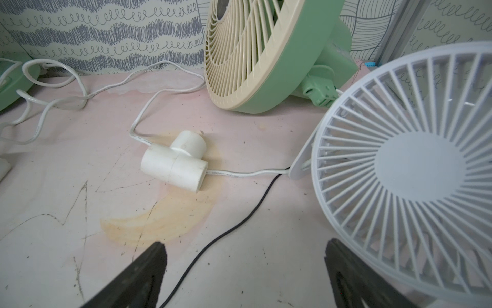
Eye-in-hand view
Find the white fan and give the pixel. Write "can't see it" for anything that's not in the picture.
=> (415,165)
